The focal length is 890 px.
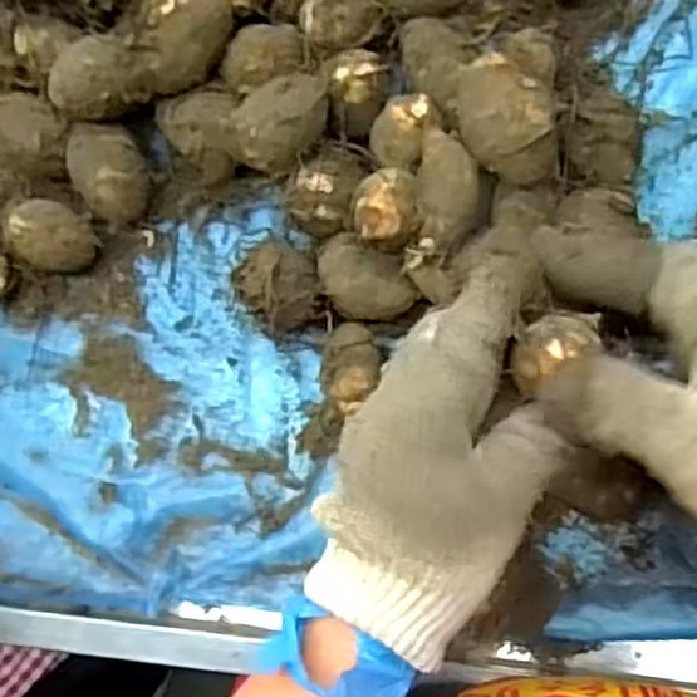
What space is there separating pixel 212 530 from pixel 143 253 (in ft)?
0.51

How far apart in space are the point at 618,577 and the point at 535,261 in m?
0.20

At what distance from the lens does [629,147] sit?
43.9 centimetres

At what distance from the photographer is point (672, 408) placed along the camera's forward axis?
0.934ft

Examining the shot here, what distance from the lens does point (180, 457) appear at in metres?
0.51

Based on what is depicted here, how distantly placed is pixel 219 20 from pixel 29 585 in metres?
0.31

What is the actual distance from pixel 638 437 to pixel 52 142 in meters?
0.36

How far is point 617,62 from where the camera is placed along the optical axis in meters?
0.48

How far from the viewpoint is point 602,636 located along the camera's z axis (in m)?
0.43

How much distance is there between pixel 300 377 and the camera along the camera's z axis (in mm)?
498

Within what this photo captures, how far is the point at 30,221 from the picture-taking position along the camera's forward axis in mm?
513

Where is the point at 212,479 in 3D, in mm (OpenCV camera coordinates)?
(-71, 74, 496)

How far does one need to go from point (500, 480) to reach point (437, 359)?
4.7 centimetres

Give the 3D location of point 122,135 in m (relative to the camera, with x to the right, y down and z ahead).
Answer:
(-0.112, -0.104, 0.524)

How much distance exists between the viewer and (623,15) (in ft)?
1.59

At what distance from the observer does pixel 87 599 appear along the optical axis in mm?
504

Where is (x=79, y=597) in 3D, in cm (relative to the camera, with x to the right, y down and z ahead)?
(-14.5, 14.0, 50.5)

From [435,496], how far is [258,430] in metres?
0.21
